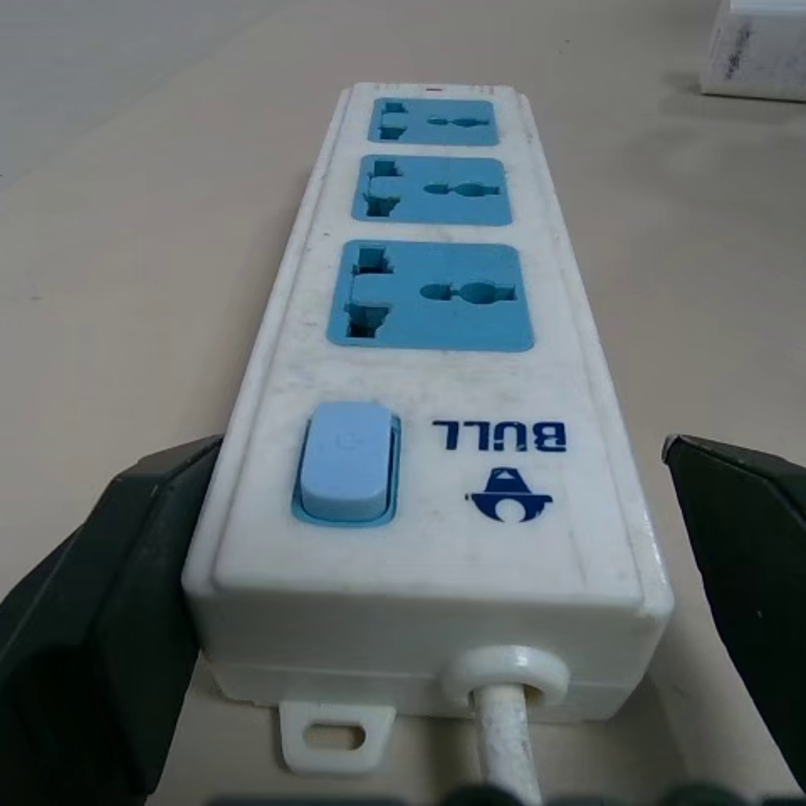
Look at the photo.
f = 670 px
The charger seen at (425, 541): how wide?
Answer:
56 millimeters
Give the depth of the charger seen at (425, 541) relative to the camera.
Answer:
75 millimeters
